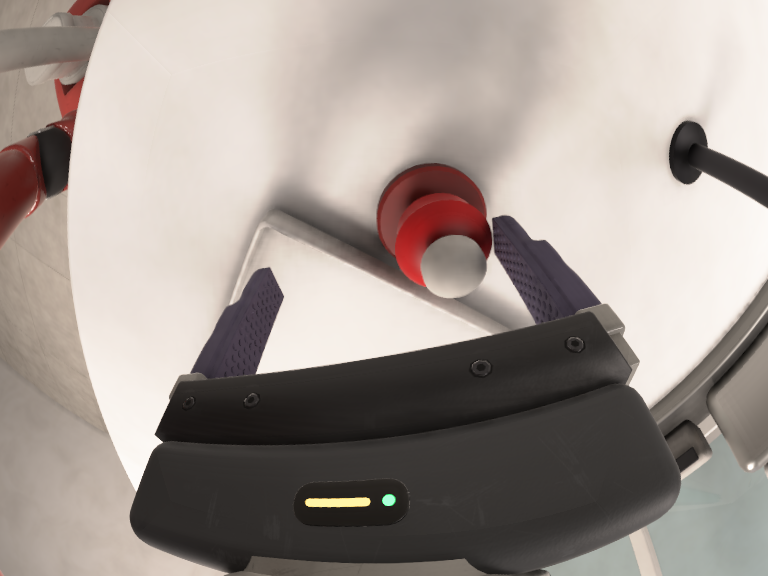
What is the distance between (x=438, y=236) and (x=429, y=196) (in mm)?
25

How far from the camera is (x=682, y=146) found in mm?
139

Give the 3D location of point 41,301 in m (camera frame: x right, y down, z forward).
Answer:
(-2.116, 0.083, 1.115)

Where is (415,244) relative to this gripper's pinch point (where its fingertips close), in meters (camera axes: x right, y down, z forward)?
(0.015, -0.005, -0.014)

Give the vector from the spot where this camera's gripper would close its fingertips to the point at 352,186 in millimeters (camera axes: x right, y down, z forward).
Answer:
(-16, -42, 17)

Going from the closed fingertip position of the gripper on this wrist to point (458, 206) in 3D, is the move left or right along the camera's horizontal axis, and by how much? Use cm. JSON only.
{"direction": "right", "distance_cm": 3.4}

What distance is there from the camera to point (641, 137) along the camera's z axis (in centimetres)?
14.6

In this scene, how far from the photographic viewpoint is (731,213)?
173 millimetres

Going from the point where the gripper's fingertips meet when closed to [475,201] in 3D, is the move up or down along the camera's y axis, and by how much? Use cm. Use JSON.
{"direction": "up", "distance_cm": 3.4}

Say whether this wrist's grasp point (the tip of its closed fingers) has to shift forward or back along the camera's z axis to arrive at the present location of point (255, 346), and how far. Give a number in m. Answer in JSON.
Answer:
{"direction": "back", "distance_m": 0.028}

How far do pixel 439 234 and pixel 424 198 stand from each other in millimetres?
25

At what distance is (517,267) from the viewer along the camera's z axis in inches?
4.52

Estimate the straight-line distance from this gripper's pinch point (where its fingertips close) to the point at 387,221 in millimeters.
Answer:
30

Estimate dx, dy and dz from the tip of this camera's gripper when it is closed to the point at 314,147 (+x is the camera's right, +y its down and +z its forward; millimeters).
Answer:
(-36, -61, 3)

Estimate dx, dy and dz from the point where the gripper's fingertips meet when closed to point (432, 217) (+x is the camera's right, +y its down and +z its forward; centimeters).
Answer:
(2.2, -1.6, -2.0)

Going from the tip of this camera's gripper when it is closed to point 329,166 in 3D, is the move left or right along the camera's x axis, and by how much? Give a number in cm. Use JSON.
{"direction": "left", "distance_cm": 2.8}

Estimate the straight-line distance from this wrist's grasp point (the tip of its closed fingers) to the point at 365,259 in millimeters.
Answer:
34

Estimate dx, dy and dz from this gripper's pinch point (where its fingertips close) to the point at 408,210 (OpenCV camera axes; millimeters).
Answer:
(13, -23, -3)

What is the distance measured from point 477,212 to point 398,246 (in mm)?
40

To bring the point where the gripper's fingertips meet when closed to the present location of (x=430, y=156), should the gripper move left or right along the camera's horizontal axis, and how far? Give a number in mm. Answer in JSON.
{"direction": "right", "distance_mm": 27}
